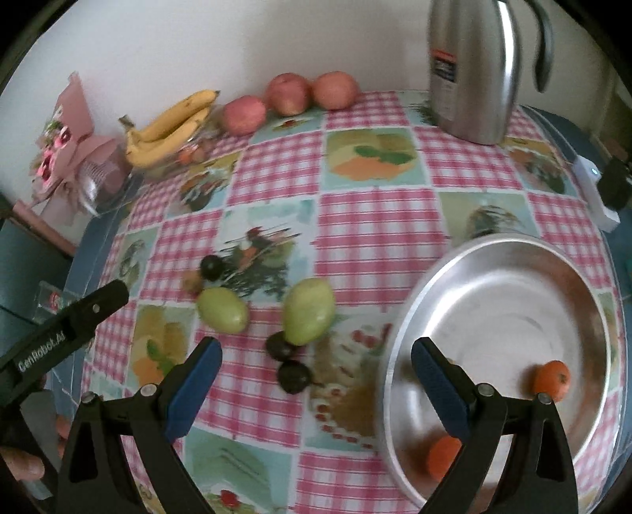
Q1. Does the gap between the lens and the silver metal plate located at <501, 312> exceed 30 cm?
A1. No.

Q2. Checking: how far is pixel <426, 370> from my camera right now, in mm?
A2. From the lens, pixel <426, 370> is about 93 mm away.

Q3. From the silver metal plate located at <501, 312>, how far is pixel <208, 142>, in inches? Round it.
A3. distance from the silver metal plate located at <501, 312> to pixel <208, 142> is roughly 19 in

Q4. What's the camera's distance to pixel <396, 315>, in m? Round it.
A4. The range from the camera to pixel <396, 315> is 0.19 m.

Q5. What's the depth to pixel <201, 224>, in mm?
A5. Along the camera's viewing axis, pixel <201, 224> is 291 mm out.

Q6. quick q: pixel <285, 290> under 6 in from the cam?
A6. No.

